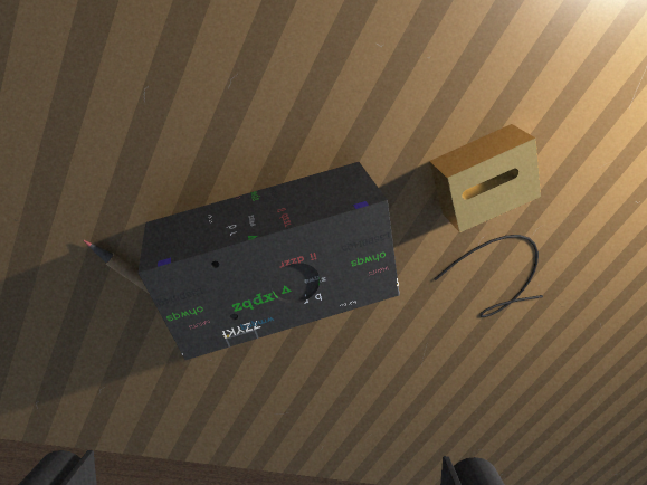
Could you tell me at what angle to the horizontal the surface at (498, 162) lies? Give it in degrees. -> 1 degree
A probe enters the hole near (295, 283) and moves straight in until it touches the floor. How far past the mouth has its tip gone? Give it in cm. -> 0.4 cm
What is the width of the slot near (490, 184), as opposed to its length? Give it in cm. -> 1.1 cm
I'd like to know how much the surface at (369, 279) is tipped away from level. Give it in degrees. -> 0 degrees
